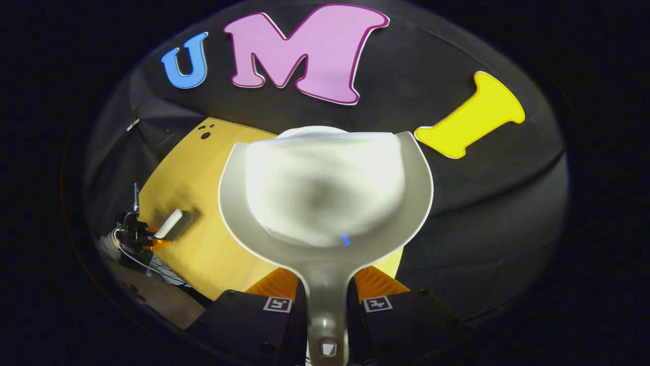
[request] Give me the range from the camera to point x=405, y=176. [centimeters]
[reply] 16.2
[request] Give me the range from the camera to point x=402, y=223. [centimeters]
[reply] 13.4
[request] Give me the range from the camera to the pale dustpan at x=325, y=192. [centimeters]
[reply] 17.3
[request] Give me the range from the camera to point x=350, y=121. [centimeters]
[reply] 38.2
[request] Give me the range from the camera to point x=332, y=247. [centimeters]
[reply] 14.9
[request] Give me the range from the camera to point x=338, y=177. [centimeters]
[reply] 17.6
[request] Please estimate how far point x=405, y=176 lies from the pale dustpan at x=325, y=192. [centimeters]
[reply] 9.0
